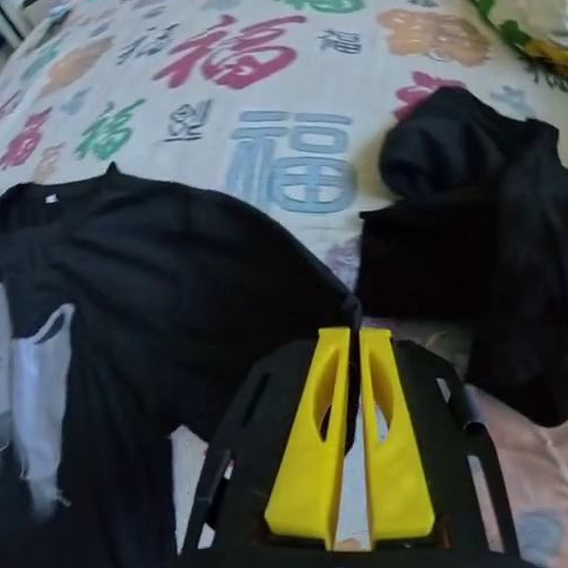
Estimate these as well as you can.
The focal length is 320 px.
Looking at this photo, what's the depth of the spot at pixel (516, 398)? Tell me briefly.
The depth is 16 cm.

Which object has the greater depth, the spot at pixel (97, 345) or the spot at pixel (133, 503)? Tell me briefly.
The spot at pixel (97, 345) lies farther out.

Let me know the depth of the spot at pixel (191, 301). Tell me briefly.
The spot at pixel (191, 301) sits about 27 cm away.

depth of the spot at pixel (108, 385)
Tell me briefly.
Looks like 26 cm.

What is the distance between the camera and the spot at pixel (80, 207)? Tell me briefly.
Around 31 cm.

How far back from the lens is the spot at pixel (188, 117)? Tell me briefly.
Depth: 34 cm.

